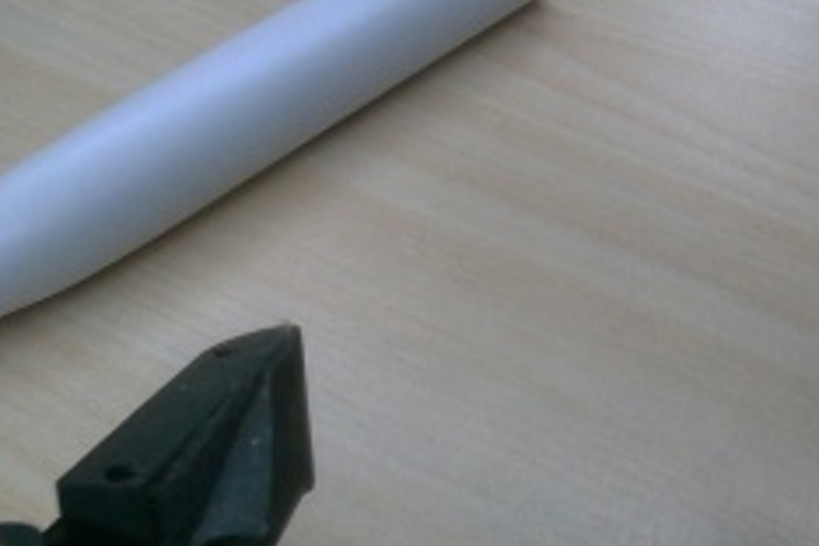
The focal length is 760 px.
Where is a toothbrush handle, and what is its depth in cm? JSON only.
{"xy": [243, 89], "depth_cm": 15.6}
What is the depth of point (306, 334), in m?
0.151
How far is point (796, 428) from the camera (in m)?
0.139
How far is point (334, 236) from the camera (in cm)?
16.3
